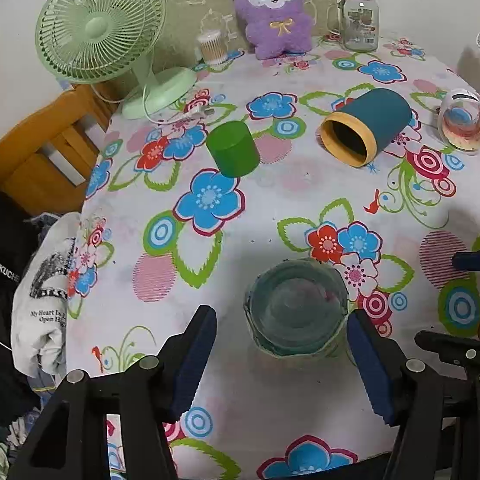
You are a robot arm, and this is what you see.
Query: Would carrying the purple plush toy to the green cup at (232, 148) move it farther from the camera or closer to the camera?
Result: closer
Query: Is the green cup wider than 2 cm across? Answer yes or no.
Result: Yes
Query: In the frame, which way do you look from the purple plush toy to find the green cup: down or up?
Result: down
